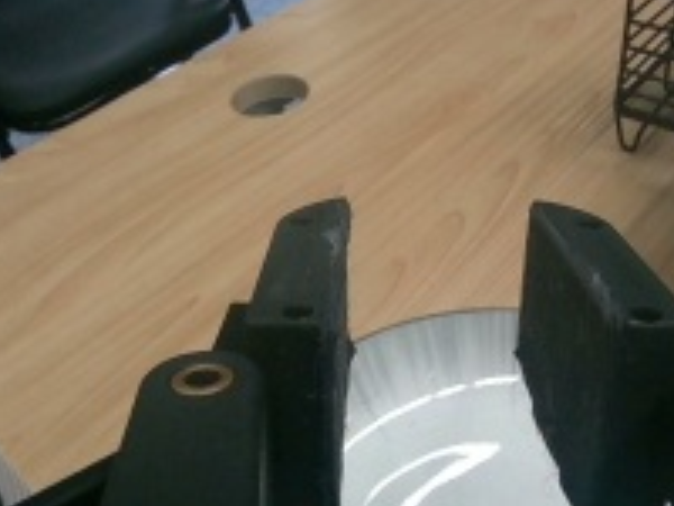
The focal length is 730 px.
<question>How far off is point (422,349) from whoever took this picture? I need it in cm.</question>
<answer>I'd say 25.2 centimeters.</answer>
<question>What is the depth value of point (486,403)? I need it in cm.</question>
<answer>About 25.2 centimeters from the camera.</answer>
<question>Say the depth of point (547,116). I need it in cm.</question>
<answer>I'd estimate 40.5 centimeters.</answer>
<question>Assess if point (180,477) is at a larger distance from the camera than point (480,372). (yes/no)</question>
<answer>No</answer>
